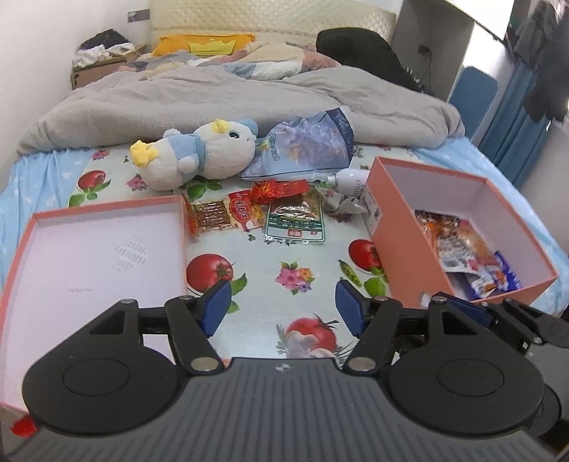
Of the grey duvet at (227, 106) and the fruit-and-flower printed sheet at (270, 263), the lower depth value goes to the fruit-and-flower printed sheet.
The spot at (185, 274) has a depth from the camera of 34 centimetres.
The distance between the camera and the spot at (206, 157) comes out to 46 centimetres.
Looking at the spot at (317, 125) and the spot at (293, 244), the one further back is the spot at (317, 125).
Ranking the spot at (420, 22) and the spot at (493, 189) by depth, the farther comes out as the spot at (420, 22).
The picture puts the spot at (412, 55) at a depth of 177 centimetres.
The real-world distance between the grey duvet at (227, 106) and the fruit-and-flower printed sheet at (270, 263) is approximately 42 centimetres.
